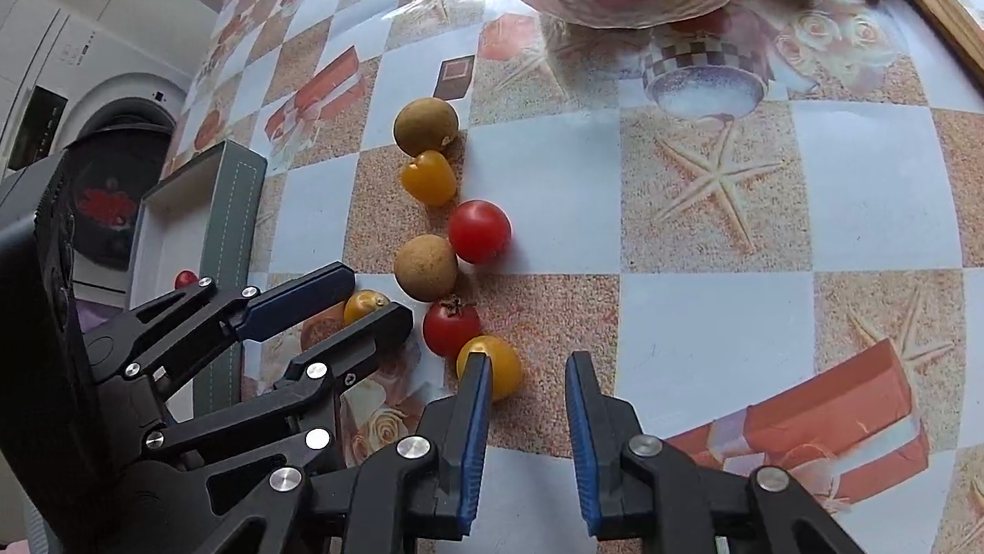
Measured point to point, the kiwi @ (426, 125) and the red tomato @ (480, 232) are 53 mm apart.
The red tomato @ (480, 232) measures 21 mm across.
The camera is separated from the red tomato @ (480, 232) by 144 mm.
